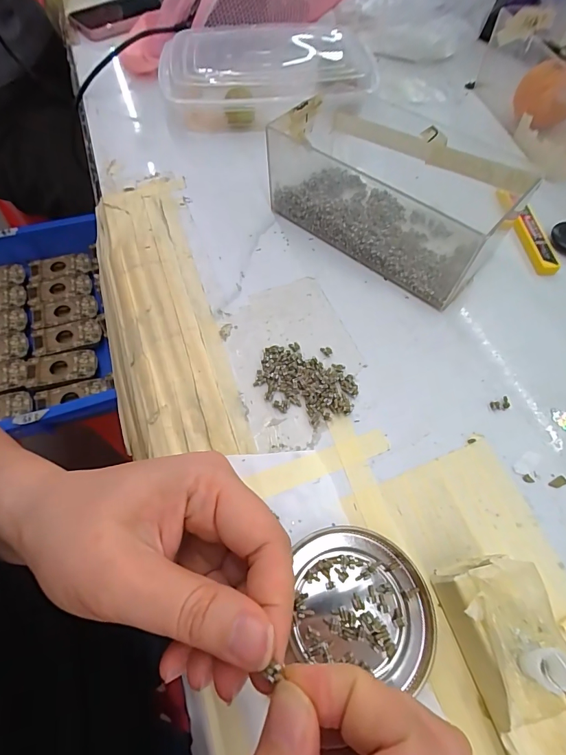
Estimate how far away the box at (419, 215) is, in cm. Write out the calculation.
Edge pixels: (267, 125), (490, 257)
Real size ≈ 20.7 cm
Size in pixels = sqrt((490 - 267)^2 + (257 - 125)^2) = 259 px
Focal length ≈ 400 px
Distance = focal length * real size / size in pixels = 400 * 20.7 / 259 = 32.0 cm
